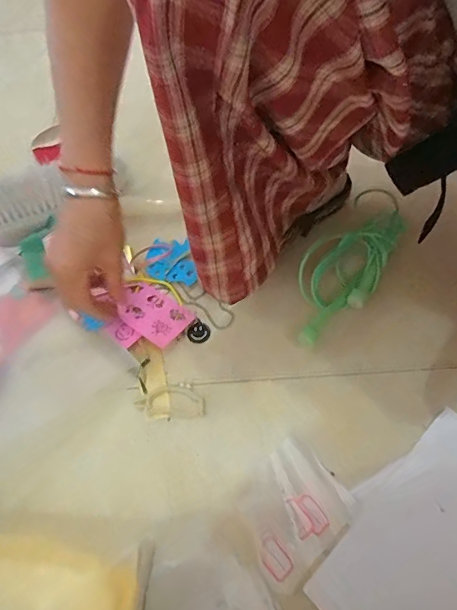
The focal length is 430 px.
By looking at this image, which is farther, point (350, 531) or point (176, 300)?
point (176, 300)

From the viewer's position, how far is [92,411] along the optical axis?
0.460 meters

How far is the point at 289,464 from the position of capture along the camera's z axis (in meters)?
0.419

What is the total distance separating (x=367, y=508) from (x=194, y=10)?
1.323 feet

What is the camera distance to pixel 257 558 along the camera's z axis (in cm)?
37.5

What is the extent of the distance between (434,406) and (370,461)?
3.58 inches

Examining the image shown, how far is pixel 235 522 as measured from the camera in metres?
0.391

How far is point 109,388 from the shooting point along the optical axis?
47.0 cm

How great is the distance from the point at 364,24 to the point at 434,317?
0.377 meters

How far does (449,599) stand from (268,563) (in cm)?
14.6

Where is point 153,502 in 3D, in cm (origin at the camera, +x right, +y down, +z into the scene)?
(-7.2, 18.9, 40.9)

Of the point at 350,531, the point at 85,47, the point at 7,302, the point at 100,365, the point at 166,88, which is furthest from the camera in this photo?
the point at 7,302

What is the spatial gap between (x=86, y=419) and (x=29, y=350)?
11.9cm

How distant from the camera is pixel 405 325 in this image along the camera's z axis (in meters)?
0.487

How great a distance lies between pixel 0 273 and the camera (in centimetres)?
53.6

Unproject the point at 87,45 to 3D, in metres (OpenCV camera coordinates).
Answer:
(-0.112, -0.206, 0.341)

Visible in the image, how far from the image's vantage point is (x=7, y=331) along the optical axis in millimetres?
514

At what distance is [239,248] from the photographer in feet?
1.173

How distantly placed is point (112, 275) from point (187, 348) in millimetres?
134

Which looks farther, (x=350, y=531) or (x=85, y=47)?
(x=350, y=531)

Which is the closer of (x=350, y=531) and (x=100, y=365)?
(x=350, y=531)

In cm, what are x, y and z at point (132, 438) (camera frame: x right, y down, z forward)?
(-10.0, 13.9, 44.3)

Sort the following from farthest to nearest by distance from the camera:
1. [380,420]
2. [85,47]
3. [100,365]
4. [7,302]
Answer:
[7,302] → [100,365] → [380,420] → [85,47]
